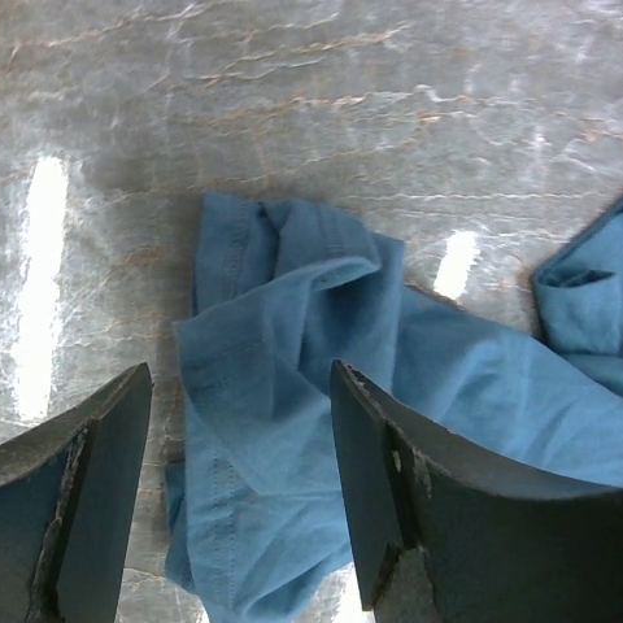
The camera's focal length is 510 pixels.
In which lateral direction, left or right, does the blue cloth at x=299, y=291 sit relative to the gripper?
Should be right.
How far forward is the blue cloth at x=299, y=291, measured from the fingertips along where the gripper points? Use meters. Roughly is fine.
Estimated 0.04 m.
